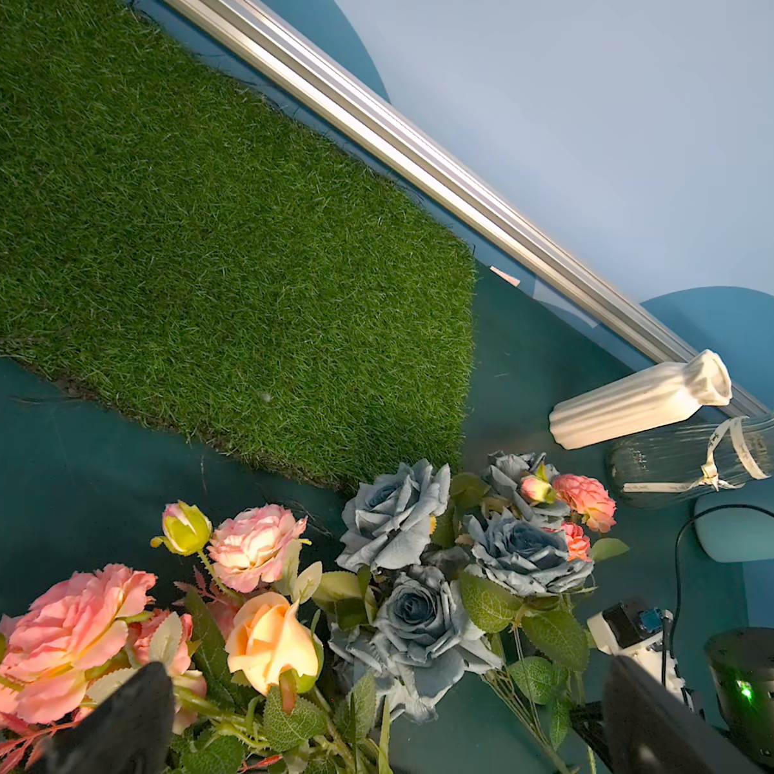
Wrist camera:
For the white ribbed vase, the width is 5.6 centimetres.
The camera is separated from the white ribbon seen at (729, 428) by 47.3 centimetres.
The image puts the white ribbed vase at a depth of 42.7 centimetres.
